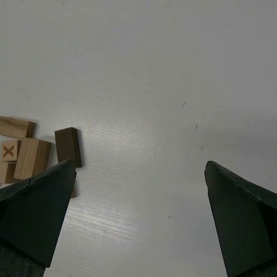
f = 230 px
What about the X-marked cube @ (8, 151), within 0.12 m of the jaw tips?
No
